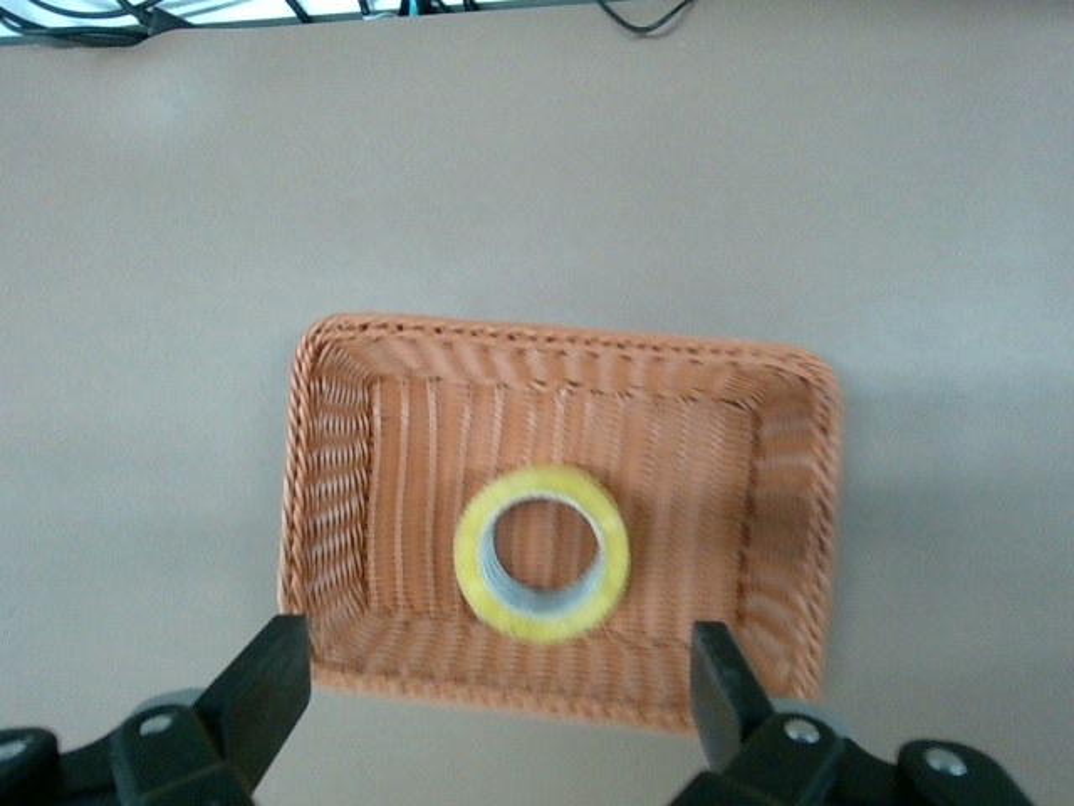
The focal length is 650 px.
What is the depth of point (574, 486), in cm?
41.8
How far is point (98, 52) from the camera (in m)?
0.49
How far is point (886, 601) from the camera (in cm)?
44.9
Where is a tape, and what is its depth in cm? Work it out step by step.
Position in the image: (542, 617)
Endpoints: (542, 465), (542, 642)
Apparent span = 642 - 465 = 177 px
True span ≈ 11.4 cm
Distance from the camera = focal length × true span / apparent span = 650 × 11.4 / 177 = 41.9 cm
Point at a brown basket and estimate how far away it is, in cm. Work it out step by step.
Position in the image: (710, 437)
Endpoints: (284, 503), (831, 545)
Apparent span = √((831 - 284)² + (545 - 503)²) = 549 px
True span ≈ 34.5 cm
Distance from the camera = focal length × true span / apparent span = 650 × 34.5 / 549 = 40.8 cm
